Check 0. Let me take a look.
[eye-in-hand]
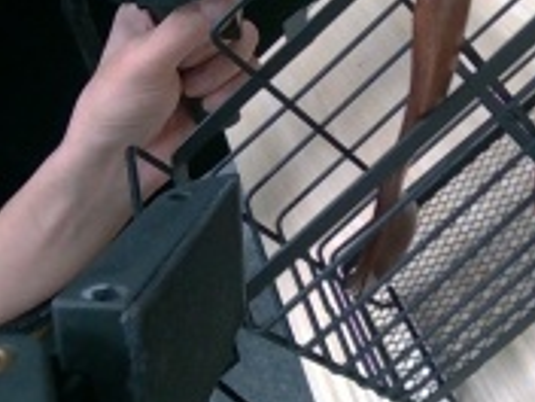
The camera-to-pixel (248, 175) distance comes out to 0.450 m.
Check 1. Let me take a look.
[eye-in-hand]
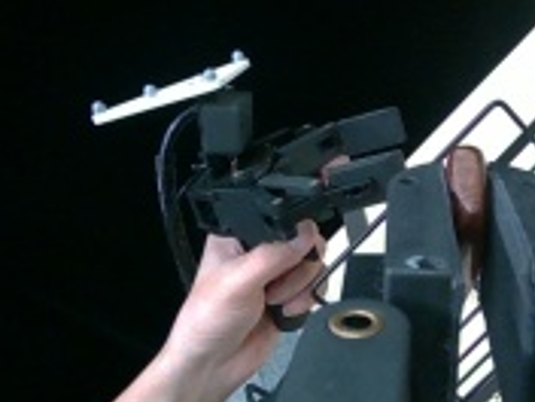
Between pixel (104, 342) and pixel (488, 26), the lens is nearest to pixel (488, 26).
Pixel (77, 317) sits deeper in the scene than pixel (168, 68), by 0.227 m.
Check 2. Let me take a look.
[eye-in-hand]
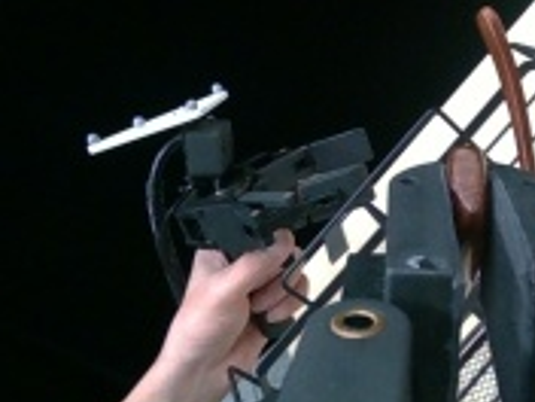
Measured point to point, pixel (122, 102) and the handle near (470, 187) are 1.049 m apart.
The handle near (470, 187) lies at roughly 0.103 m from the camera.
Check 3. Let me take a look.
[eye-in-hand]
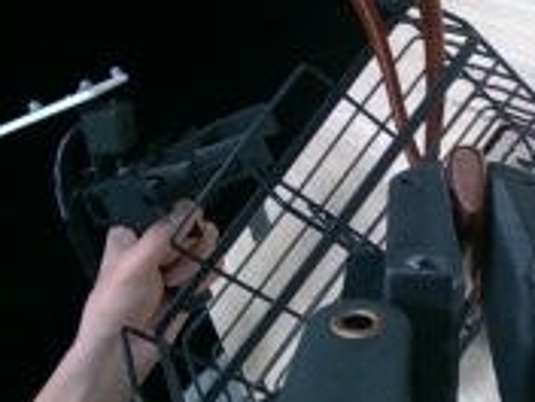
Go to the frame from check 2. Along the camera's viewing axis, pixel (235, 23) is 1.078 m out.
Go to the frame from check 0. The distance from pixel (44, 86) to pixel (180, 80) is 0.870 m.
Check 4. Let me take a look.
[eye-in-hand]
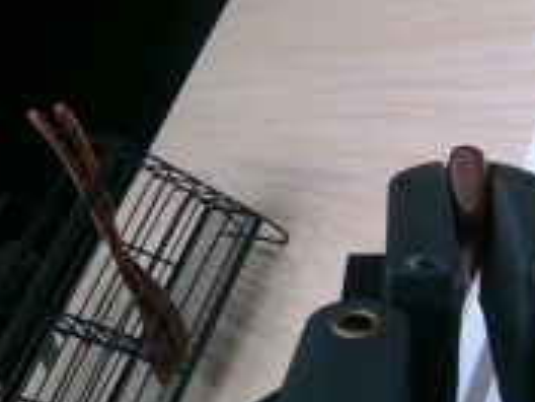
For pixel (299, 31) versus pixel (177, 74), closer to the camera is pixel (299, 31).
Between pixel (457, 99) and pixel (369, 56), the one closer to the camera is pixel (457, 99).
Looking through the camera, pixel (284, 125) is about 0.524 m away.
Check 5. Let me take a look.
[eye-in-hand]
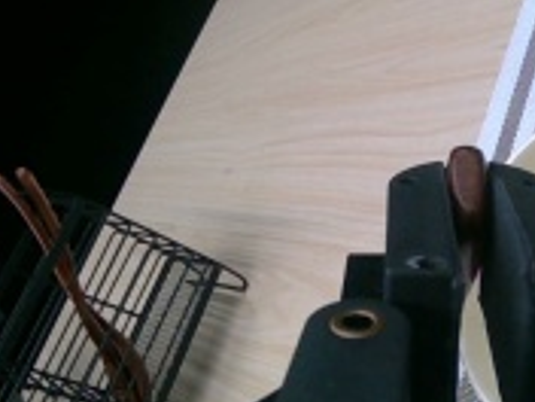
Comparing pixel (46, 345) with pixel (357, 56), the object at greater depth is pixel (46, 345).
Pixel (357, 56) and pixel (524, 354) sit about 0.444 m from each other.
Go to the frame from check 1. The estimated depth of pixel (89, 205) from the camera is 1.172 m.
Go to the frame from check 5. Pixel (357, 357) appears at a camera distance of 0.065 m.
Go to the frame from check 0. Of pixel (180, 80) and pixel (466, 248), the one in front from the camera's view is pixel (466, 248).
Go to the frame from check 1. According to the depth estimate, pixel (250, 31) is 1.054 m from the camera.
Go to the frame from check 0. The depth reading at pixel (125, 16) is 0.337 m.
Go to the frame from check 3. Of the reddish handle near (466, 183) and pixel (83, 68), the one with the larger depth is pixel (83, 68).
